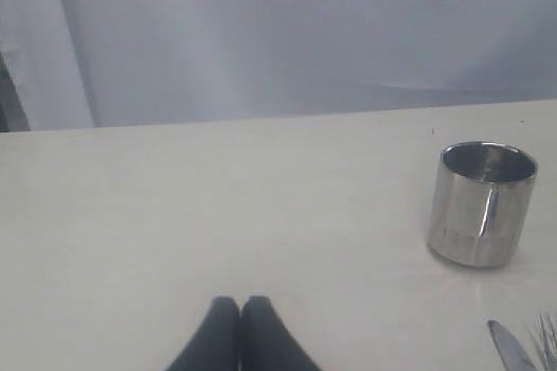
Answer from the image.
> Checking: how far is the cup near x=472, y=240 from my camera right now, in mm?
393 mm
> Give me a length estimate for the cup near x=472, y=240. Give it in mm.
101 mm
